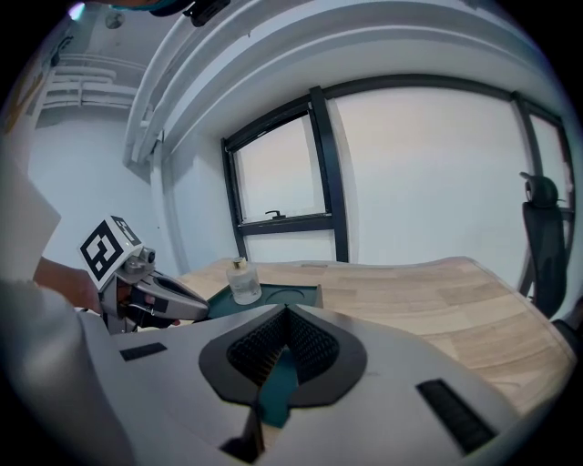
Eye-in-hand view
range to point (218, 131): 877 mm
depth diff point (256, 175) - point (281, 146): 148 mm
point (394, 188) depth value: 632 mm
spatial distance point (218, 131) to point (186, 233): 976 mm
